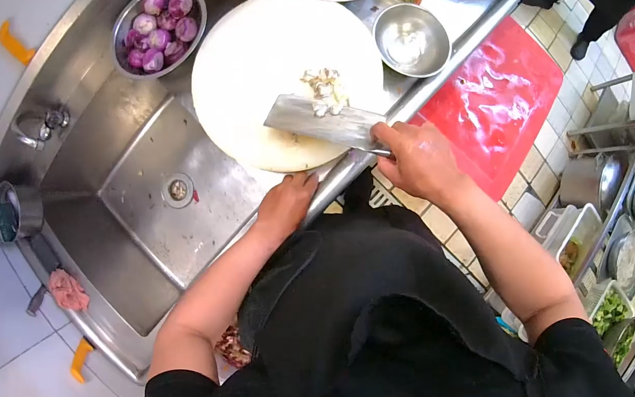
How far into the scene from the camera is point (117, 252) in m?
1.000

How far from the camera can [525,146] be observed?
3.039 feet

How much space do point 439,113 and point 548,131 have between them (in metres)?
1.195

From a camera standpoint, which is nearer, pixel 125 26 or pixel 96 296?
pixel 125 26

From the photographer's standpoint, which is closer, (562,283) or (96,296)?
(562,283)

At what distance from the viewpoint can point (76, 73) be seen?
578 mm

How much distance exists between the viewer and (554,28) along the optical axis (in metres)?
1.440

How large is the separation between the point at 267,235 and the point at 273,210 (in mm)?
48

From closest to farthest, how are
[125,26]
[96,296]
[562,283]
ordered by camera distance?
[562,283] → [125,26] → [96,296]

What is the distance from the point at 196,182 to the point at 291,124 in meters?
0.604

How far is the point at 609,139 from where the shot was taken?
1.248 m

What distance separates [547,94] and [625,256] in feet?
2.678

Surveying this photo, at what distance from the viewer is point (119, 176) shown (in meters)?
0.974

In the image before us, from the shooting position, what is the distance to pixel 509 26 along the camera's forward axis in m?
0.905

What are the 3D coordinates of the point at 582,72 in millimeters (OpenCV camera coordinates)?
(1822, -851, 1476)

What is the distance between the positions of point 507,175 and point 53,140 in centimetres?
136.9

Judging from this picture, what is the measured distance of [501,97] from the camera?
2.964 feet

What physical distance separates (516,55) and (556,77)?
202 mm

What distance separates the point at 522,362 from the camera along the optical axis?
19.2 cm

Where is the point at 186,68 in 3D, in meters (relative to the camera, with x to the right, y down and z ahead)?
(-0.286, -0.274, 0.597)

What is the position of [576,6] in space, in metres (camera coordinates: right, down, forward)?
(1.938, -1.428, 1.422)

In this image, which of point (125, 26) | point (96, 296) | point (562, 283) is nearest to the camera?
point (562, 283)
